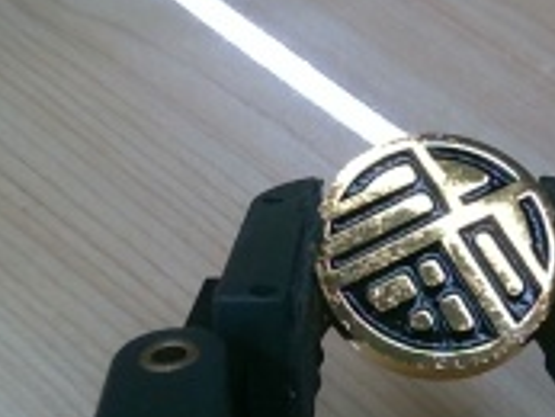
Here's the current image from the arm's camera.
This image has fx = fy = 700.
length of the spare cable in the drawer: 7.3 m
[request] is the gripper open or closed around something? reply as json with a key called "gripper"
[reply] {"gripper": "closed around something"}
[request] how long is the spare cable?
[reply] the spare cable is 7.3 m long.
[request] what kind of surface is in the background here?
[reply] it's a light surface with a wood grain look.
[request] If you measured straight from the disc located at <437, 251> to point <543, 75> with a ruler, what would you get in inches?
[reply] ~3.5 inches
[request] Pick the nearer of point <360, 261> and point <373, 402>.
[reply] Point <360, 261>
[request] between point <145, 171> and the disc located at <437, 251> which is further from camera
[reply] Point <145, 171>
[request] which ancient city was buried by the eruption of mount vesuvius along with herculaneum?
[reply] pompeii
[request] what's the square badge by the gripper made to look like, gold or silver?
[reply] it's round, not square, and looks gold
